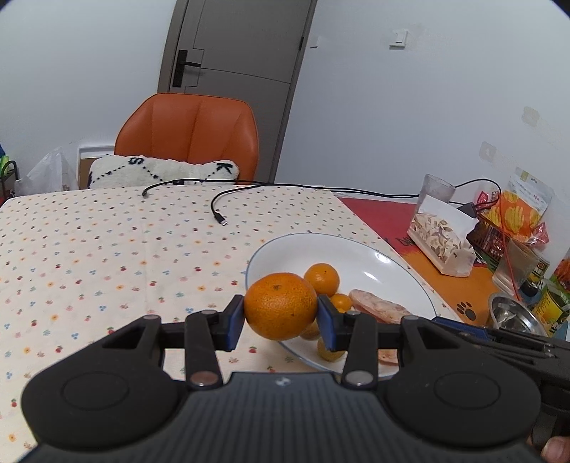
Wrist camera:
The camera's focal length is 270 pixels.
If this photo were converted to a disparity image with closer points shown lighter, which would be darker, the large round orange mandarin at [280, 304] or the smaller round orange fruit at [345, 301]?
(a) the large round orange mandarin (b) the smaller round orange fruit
b
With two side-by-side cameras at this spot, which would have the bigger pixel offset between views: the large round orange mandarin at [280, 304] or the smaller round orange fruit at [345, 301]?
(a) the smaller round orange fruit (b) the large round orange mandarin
b
